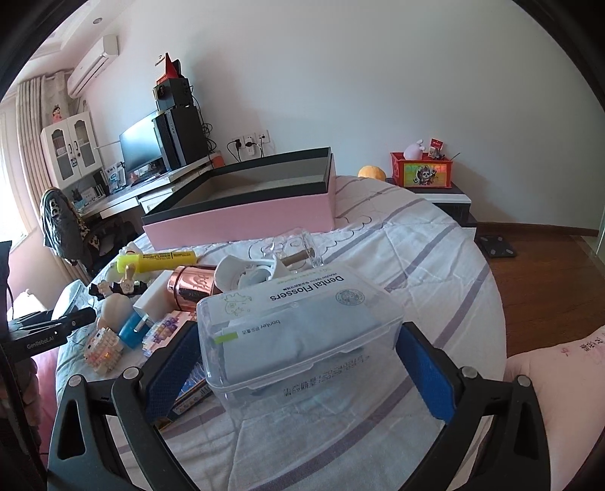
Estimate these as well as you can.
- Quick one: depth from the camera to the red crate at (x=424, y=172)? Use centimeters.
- 105.2cm
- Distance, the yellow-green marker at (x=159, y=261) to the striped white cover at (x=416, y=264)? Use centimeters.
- 27.1cm
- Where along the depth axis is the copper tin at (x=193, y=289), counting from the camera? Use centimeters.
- 16.4cm
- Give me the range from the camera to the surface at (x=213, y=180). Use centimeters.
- 48.4cm
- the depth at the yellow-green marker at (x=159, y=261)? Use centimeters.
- 24.0cm
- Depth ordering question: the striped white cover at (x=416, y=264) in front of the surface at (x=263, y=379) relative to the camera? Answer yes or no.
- no
